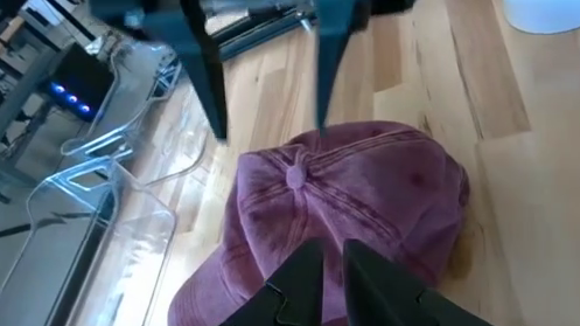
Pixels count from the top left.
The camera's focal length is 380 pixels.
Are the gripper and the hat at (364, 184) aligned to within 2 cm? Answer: no
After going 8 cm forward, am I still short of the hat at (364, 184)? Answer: yes
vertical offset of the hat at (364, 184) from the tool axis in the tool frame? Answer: down 2.1 cm
